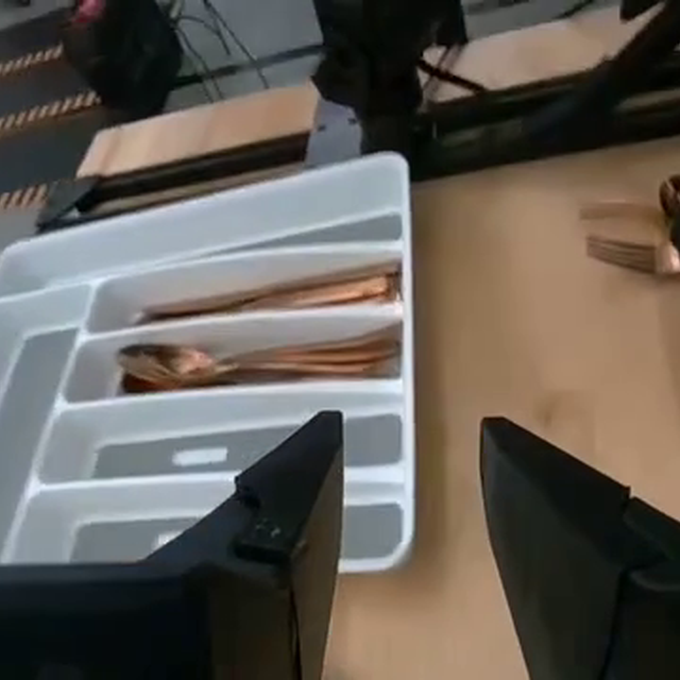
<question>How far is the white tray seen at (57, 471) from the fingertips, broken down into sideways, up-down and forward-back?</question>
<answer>Travel 225 mm to the left, 169 mm down and 268 mm forward.</answer>
